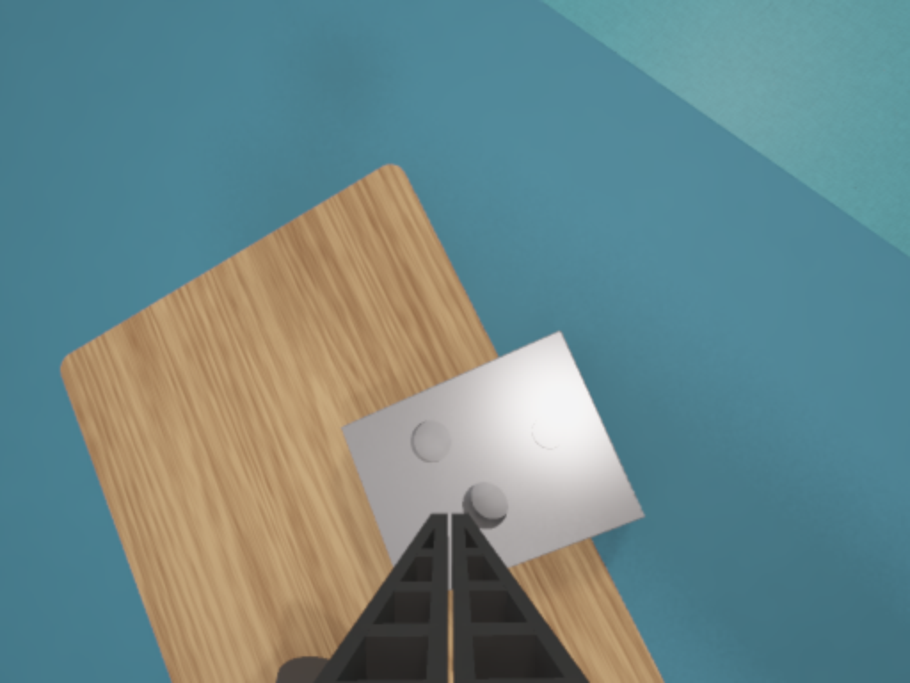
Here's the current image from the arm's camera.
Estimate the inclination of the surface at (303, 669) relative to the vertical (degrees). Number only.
0
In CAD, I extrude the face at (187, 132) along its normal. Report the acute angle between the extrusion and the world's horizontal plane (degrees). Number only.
90
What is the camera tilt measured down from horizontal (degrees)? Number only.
77
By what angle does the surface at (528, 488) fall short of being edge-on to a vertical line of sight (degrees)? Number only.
90
